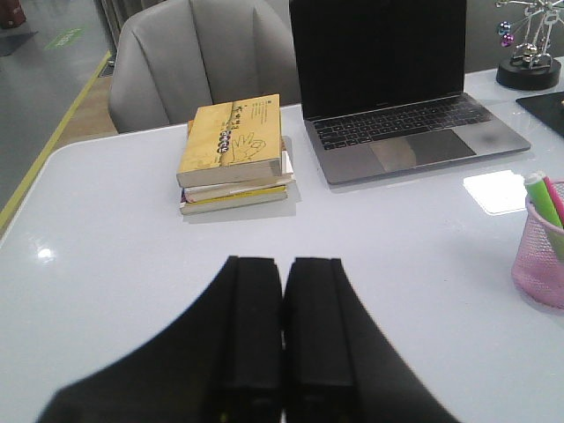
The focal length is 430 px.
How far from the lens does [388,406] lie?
0.06 meters

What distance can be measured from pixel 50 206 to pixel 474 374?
2.039 ft

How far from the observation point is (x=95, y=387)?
2.44 inches

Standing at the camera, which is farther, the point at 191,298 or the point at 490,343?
the point at 191,298

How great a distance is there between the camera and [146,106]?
102.7cm

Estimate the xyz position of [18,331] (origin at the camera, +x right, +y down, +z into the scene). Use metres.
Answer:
(-0.293, 0.155, 0.482)

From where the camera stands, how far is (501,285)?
45.2 centimetres

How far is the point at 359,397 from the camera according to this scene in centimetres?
6.8

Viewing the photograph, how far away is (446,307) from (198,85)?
852 millimetres

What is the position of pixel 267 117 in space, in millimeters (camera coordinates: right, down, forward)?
(-24, -118, 684)

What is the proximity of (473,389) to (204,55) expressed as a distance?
953 millimetres

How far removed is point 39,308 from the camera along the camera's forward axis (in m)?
0.51

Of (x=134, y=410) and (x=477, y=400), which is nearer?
(x=134, y=410)

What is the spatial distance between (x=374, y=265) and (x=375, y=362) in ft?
1.42

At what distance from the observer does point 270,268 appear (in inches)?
4.35

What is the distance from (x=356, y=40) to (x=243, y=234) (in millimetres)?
399

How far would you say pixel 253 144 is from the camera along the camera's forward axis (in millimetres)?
621

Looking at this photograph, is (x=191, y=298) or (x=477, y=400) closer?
(x=477, y=400)

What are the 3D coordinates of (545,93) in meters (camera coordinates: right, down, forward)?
(0.471, -0.176, 0.780)

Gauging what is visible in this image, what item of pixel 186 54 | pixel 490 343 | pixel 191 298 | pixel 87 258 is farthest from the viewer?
pixel 186 54

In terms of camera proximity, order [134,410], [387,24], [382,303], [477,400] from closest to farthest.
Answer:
[134,410] → [477,400] → [382,303] → [387,24]

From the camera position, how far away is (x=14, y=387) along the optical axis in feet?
1.39

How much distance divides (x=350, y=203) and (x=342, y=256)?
0.10m
